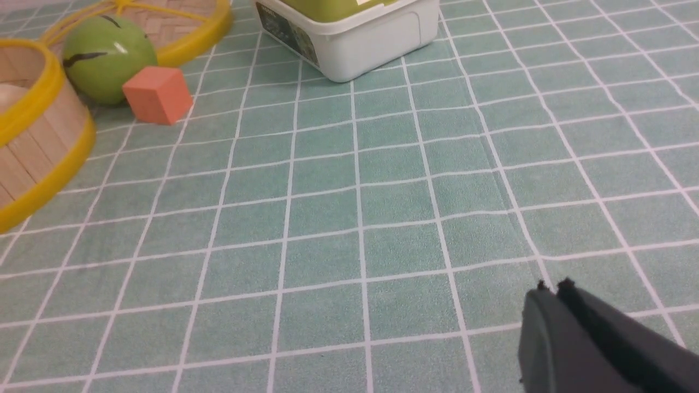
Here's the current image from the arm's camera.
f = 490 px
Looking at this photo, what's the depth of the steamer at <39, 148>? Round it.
I'd estimate 14 inches.
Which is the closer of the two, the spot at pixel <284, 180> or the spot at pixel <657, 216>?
Pretty sure it's the spot at pixel <657, 216>.
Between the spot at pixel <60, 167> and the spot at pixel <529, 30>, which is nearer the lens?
The spot at pixel <60, 167> is closer.
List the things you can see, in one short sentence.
I see round yellow-rimmed wooden items, a green rounded object, an orange block, a white and green container, a checked table covering and a dark gripper.
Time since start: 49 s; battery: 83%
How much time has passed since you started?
49 seconds
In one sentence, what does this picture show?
It shows a table with a green and white checked covering, a few objects along its far and left edges, and part of a dark gripper in the lower right corner.
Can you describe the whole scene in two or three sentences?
A surface covered in green with white grid lines fills most of the view, and its middle is empty. Round yellow-rimmed wooden items, a green rounded object and an orange block sit toward the upper left, with a white and green container at the top. Part of your dark gripper shows at the lower right.
